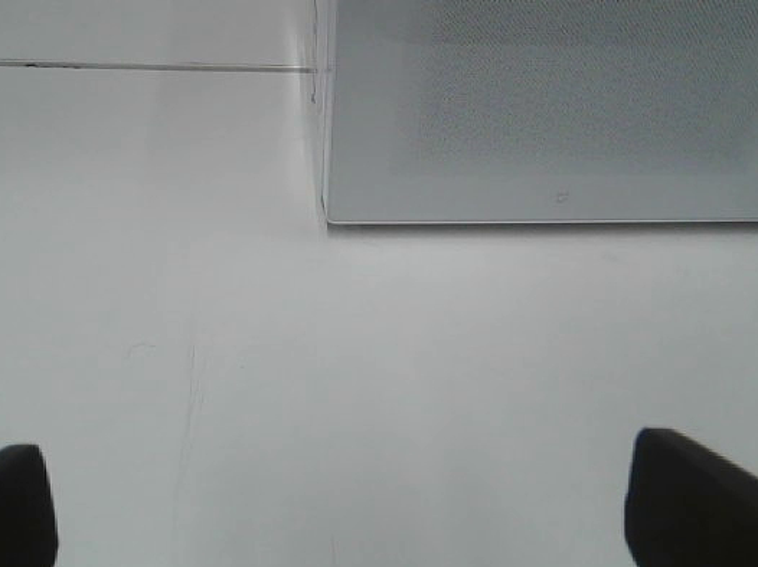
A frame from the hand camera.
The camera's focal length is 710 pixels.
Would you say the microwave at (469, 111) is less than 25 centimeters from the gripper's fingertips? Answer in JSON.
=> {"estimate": false}
